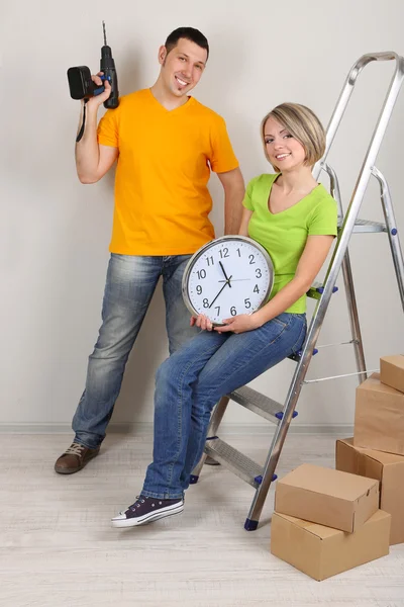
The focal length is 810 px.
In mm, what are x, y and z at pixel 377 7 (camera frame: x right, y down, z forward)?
(673, -1135, 3117)

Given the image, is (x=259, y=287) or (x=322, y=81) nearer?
(x=259, y=287)

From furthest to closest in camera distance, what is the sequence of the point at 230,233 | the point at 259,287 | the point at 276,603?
1. the point at 230,233
2. the point at 259,287
3. the point at 276,603

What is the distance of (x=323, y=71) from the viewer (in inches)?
123

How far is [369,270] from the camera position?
10.9 feet

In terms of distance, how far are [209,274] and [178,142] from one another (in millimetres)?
542

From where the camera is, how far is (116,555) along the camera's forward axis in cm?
236

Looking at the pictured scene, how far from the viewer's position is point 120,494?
278cm

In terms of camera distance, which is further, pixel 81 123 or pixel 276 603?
pixel 81 123

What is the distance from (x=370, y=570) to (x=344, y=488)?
241 millimetres

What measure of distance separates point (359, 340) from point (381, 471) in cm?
60

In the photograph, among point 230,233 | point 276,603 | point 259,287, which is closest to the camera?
point 276,603

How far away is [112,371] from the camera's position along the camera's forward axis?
3037 millimetres

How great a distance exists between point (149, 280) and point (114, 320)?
201 mm

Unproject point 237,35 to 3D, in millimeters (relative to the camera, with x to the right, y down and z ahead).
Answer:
(136, -1016, 3084)

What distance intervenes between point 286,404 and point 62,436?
1.16 meters

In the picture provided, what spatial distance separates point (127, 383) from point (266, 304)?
103 cm

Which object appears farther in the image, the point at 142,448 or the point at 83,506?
the point at 142,448

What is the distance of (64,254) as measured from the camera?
3.22m

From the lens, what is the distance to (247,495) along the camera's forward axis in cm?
282

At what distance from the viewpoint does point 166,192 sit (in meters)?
2.87

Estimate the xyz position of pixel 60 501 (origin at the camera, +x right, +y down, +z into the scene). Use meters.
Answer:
(-0.47, 0.66, 2.70)

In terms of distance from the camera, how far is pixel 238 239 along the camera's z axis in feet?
8.41
